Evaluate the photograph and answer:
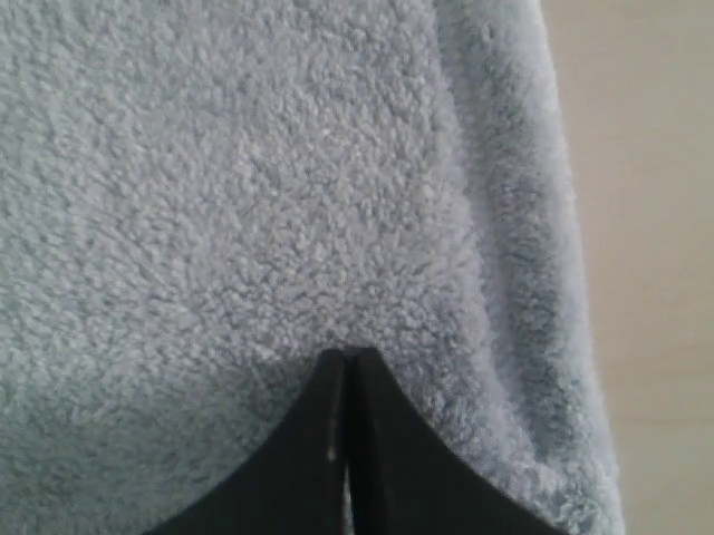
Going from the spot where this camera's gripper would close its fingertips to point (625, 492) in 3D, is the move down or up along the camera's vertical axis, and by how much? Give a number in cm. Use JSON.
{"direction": "down", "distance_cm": 2.3}

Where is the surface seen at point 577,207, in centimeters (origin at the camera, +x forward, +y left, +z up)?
(12.1, -4.8, 0.8)

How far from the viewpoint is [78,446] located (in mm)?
117

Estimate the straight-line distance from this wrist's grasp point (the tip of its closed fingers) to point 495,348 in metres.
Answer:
0.03

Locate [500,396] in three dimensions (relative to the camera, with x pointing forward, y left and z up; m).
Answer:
(0.120, -0.031, -0.033)

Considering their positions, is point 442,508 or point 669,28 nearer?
point 442,508

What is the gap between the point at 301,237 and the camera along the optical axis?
12.0 cm

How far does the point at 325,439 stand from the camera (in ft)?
0.27

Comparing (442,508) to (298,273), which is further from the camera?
(298,273)

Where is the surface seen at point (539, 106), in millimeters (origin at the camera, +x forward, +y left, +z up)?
(118, -39, 29)

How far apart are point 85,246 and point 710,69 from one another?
0.453ft

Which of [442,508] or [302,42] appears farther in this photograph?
[302,42]

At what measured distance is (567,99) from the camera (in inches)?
4.72

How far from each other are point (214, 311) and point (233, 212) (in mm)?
22

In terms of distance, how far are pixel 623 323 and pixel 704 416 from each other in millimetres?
27

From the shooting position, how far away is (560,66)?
4.70 inches

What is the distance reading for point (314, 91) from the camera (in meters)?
0.12

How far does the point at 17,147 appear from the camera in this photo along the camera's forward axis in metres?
0.12

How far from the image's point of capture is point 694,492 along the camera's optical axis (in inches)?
4.85

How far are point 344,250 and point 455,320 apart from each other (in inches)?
1.13

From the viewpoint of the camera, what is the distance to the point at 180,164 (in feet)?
0.40

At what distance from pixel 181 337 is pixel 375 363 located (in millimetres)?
43

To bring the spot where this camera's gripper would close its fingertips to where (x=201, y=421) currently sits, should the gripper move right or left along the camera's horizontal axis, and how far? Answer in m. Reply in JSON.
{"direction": "left", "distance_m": 0.032}

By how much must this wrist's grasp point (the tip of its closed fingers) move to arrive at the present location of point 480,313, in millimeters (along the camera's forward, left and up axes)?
(1, -28, 16)

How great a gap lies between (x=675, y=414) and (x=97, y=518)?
4.97 inches
